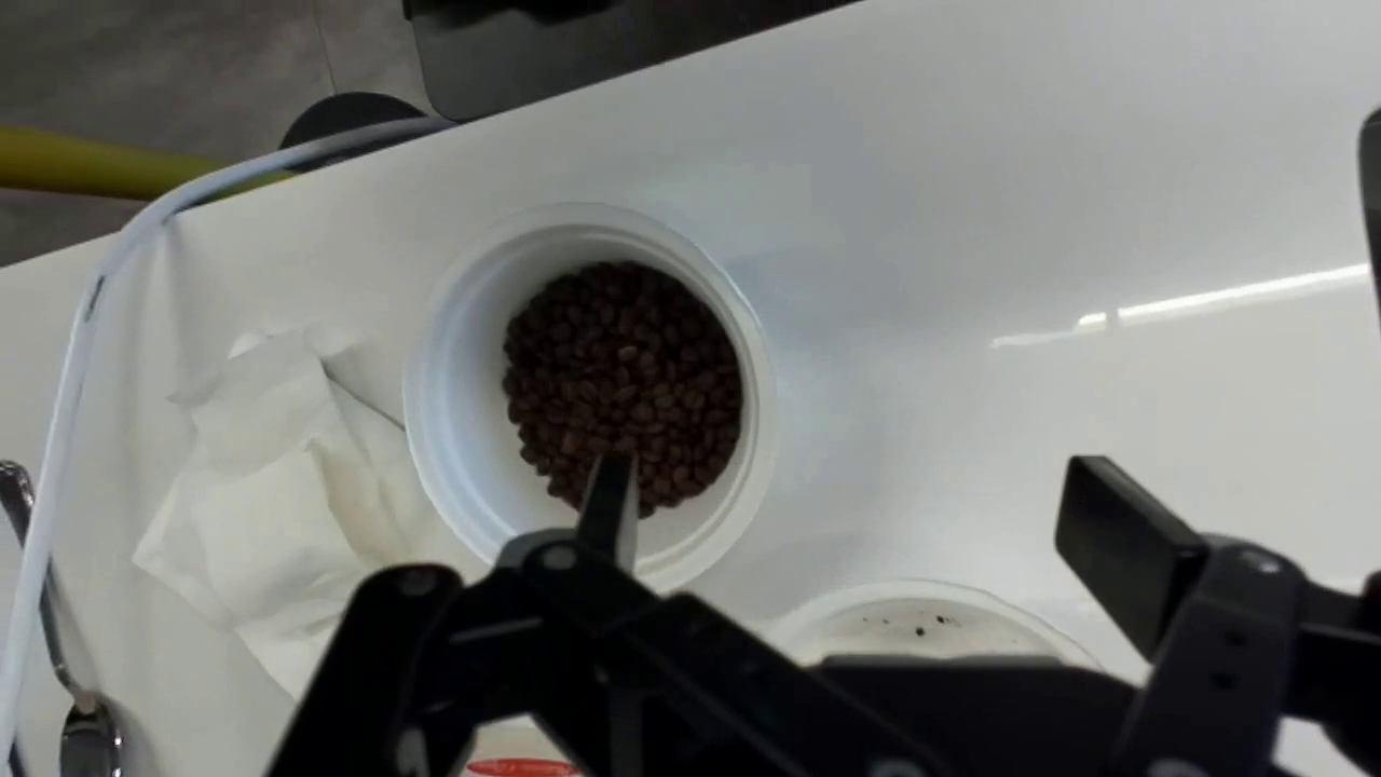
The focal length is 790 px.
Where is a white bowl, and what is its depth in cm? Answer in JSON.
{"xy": [923, 618], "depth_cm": 31.9}
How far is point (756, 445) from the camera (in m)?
0.291
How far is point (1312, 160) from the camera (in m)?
0.280
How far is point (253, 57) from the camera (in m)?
1.419
